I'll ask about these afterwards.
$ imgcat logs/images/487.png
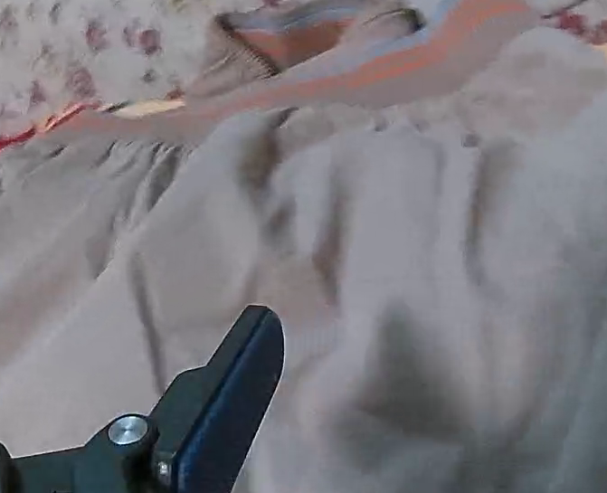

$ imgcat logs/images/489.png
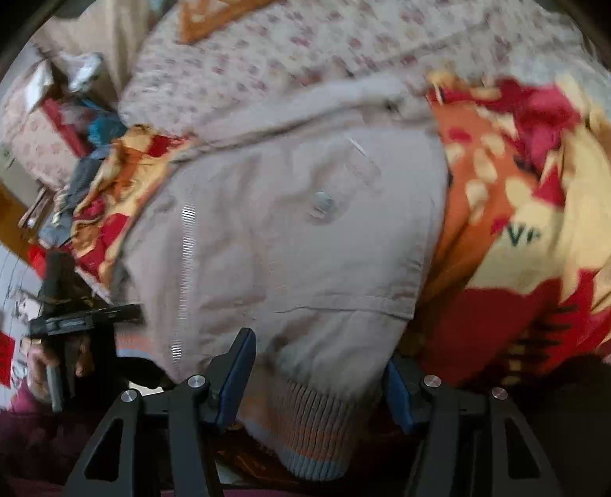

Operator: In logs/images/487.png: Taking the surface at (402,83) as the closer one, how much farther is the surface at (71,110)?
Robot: About 224 millimeters.
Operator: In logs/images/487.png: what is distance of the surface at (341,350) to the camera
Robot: About 166 millimeters.
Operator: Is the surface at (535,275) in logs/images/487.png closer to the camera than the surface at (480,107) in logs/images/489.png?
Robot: Yes.
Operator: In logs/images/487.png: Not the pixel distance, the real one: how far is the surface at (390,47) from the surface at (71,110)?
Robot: About 337 millimeters.
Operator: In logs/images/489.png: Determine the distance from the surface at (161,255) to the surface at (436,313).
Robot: About 238 millimeters.
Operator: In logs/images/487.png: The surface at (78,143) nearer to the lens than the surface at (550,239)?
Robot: No.
